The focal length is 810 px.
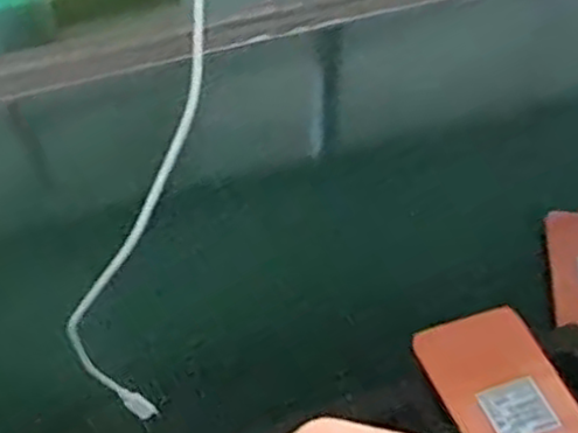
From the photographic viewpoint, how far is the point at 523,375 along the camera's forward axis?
0.534 meters

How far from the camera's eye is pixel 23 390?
1.018m

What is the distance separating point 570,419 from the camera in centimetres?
51.9

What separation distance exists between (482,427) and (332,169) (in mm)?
1327

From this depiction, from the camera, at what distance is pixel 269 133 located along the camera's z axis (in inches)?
69.90

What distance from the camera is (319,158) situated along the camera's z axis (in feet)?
5.907

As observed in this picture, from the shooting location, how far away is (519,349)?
0.542 metres

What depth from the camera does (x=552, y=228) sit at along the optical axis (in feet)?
2.351

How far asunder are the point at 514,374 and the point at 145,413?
0.234 metres

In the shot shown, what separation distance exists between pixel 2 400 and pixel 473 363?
2.263ft

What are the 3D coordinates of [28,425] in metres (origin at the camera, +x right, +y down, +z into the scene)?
(-0.341, 0.275, 1.017)

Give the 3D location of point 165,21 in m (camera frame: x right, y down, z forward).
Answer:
(-0.186, -0.291, 1.209)

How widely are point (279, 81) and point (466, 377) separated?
1253 millimetres

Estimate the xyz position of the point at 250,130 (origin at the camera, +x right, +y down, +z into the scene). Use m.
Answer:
(-0.087, -0.187, 1.775)

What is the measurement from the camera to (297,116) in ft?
5.760

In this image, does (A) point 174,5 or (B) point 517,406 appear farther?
(A) point 174,5

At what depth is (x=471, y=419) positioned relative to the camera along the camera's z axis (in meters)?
0.510

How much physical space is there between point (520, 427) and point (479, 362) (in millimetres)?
46

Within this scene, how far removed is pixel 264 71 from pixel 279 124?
0.409 feet
